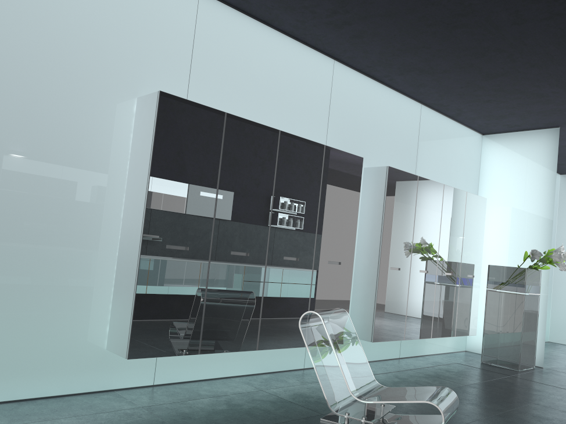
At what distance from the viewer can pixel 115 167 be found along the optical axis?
4459 millimetres

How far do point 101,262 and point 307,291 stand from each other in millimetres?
2181

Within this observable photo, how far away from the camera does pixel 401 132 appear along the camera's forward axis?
7.39m

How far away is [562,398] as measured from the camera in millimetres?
5888

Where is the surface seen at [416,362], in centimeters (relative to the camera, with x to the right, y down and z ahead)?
(188, 213, 723)

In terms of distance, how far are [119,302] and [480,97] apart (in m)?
5.58

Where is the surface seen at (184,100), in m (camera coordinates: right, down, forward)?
(-0.85, -0.96, 4.46)

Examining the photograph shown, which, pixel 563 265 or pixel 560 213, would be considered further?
pixel 560 213

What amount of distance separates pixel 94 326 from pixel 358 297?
3401mm

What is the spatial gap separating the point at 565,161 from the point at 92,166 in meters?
9.58

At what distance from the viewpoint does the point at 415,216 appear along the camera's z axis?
694 centimetres

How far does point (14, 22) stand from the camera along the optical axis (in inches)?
154

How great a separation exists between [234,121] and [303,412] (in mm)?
2674

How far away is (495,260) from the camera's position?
28.2 feet

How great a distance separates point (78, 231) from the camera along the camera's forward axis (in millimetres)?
4241

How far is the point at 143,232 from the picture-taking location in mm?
4208

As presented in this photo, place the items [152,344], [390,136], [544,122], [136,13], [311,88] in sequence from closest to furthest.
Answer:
[152,344], [136,13], [311,88], [390,136], [544,122]

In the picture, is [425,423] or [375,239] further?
[375,239]

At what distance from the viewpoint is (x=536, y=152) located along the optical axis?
27.4 feet

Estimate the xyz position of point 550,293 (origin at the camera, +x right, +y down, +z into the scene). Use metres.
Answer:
(5.93, 1.81, 11.38)

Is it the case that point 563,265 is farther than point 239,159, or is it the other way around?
point 563,265

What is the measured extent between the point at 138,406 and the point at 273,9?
12.9 ft

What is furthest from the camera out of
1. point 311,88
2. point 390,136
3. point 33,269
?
point 390,136
